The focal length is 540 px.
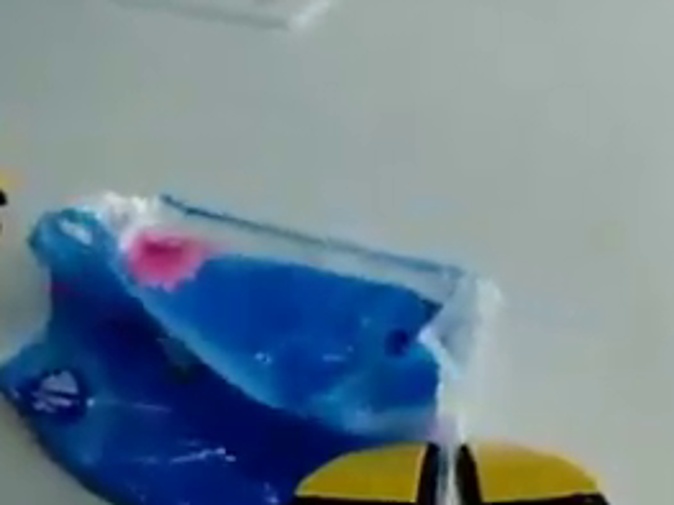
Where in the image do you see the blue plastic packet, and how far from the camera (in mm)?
(234, 370), 134 mm

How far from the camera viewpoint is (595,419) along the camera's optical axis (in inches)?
5.62

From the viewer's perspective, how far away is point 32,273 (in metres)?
0.189

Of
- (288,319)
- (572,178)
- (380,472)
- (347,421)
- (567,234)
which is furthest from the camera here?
(572,178)

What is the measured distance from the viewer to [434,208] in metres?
0.203

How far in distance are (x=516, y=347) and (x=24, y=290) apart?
0.177m

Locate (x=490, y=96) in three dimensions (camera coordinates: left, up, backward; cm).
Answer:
(-7.5, 7.7, -25.3)

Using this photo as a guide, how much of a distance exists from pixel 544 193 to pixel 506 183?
0.016 metres

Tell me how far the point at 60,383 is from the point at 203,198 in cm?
9.6

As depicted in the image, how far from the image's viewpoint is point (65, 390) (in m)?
0.140

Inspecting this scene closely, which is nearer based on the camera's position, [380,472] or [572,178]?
[380,472]

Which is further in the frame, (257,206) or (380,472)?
(257,206)

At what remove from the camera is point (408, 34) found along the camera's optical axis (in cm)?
29.9

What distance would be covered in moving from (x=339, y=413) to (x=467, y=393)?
4.8cm

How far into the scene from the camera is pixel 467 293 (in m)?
0.176

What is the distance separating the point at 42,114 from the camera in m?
0.260

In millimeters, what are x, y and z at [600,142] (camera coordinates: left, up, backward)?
(-121, 51, -227)

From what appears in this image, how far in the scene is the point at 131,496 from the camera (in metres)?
0.127

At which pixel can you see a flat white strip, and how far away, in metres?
(226, 3), 0.335 metres
